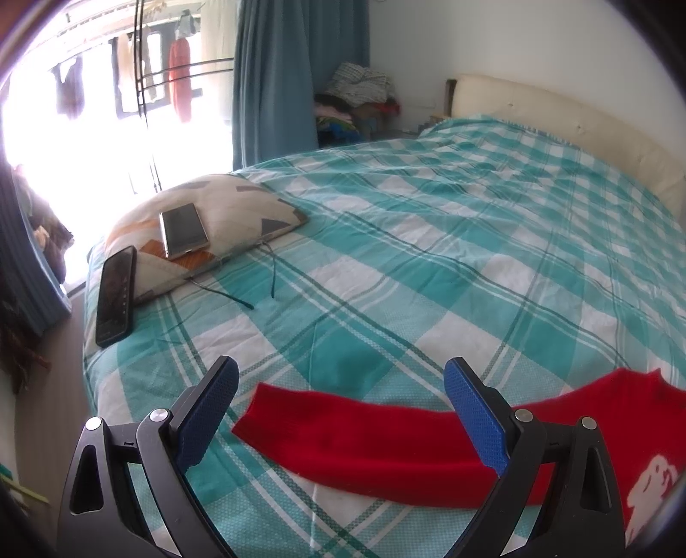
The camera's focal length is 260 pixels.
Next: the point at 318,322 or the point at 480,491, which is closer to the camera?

point at 480,491

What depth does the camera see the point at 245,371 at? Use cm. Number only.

24.0

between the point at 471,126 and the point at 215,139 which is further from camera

point at 215,139

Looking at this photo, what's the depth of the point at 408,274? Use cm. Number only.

34.8

